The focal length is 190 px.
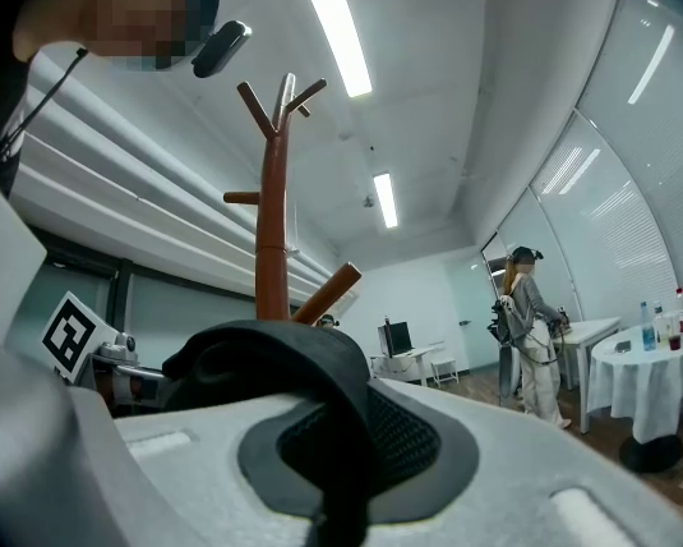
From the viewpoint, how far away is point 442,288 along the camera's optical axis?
12.202 feet

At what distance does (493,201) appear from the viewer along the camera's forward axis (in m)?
2.627

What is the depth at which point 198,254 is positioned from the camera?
146.1 centimetres

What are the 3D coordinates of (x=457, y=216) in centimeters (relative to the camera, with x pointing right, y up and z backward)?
(272.4, 139.0, -404.9)

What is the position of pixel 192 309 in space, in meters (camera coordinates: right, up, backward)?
(-1.427, -0.323, -1.593)

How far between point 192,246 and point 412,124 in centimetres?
285.4

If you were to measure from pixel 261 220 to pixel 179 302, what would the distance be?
190.6 cm

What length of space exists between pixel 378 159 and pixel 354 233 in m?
1.906

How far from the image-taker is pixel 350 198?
332.1cm

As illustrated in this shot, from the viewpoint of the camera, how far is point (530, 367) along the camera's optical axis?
1.072 m

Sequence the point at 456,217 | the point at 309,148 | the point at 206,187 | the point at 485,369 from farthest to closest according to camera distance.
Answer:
1. the point at 456,217
2. the point at 485,369
3. the point at 309,148
4. the point at 206,187

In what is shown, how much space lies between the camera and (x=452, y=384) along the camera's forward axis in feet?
9.356

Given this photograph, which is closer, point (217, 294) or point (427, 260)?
point (217, 294)

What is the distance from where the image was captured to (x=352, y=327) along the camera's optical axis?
414.9 cm

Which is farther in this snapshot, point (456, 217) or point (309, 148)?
point (456, 217)

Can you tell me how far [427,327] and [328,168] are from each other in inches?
134.18

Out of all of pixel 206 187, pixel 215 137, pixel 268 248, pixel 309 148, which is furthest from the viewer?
pixel 309 148

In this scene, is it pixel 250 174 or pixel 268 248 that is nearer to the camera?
pixel 268 248

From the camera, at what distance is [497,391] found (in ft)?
6.403

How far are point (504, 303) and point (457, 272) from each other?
2.673 m

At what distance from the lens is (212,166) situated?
1.753 meters

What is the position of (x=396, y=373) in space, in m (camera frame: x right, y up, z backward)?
(1.101, -2.046, -3.533)

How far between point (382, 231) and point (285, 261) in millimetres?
4405
